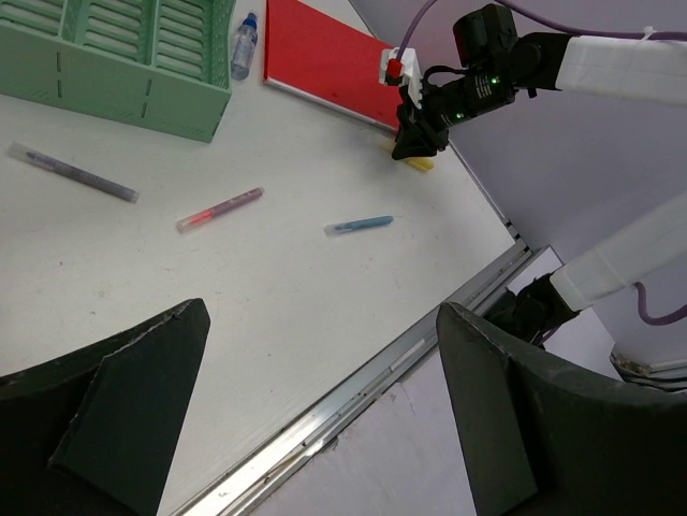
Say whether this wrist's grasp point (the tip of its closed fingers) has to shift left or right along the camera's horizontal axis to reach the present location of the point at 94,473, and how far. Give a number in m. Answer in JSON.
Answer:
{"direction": "left", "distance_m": 0.043}

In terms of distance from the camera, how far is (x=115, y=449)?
91 mm

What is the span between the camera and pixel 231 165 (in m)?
0.530

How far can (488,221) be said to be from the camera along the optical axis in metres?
0.761

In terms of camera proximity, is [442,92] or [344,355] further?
[442,92]

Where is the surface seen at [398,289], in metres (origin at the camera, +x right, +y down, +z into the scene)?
(0.088, 0.038, 0.586)

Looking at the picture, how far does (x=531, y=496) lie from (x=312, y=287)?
444 millimetres

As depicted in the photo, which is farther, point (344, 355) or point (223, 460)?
point (344, 355)

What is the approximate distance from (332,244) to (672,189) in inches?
21.40

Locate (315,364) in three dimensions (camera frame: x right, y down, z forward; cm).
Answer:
(-2.3, 11.7, 47.8)

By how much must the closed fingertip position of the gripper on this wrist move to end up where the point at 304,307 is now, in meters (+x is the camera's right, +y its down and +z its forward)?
(-0.031, 0.038, 0.351)

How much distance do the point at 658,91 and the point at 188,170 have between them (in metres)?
0.499

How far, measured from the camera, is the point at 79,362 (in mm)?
88

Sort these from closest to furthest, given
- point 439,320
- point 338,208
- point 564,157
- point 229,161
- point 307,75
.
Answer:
point 439,320 < point 229,161 < point 338,208 < point 307,75 < point 564,157

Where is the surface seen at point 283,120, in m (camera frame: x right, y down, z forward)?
(-0.074, -0.203, 0.606)

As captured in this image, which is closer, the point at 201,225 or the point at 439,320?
the point at 439,320

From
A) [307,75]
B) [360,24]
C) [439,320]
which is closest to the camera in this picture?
[439,320]

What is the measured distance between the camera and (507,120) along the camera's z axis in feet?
2.546

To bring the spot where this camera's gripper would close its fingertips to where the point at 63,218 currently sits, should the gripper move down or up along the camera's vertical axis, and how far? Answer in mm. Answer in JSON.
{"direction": "up", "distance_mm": 59}

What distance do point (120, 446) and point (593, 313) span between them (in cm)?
90.0

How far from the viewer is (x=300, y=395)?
0.455 metres

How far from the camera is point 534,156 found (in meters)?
0.769

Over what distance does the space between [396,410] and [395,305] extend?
0.136 m

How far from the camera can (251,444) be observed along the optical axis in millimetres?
410

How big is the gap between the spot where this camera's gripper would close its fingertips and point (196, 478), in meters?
0.311

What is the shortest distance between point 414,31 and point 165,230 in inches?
26.07

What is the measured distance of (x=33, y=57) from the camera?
392mm
